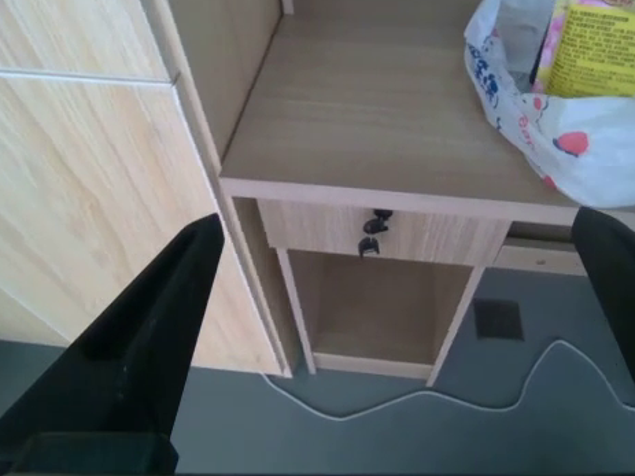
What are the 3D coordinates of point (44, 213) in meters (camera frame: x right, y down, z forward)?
(-0.335, -0.030, 0.586)

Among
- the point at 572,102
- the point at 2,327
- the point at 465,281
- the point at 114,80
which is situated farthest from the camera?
the point at 2,327

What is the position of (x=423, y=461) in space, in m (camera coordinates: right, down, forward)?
(0.220, 0.467, 0.921)

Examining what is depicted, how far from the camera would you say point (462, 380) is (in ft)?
3.29

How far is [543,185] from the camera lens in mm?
446

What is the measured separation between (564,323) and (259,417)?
29.55 inches

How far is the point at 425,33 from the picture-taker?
0.61 meters

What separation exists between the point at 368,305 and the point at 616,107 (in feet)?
2.28

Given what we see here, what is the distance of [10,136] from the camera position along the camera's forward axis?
48.3 centimetres

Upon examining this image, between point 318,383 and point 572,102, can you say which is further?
point 318,383

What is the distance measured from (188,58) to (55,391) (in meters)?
0.37

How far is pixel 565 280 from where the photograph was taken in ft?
3.67

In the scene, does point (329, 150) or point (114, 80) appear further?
point (329, 150)

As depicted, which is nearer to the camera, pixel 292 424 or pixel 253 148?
pixel 253 148

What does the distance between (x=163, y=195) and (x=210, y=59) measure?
0.16m

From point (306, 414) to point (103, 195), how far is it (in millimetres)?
667

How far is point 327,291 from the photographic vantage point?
1.01m

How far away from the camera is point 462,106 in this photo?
1.708 ft

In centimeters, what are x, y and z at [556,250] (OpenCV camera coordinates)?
(28.2, 1.5, 51.6)

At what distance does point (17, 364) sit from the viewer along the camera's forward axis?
1.10 metres

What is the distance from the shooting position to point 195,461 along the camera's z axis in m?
0.95

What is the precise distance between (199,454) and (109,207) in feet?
2.09

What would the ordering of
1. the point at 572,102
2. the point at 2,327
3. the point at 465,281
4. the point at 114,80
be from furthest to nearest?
the point at 2,327
the point at 465,281
the point at 114,80
the point at 572,102
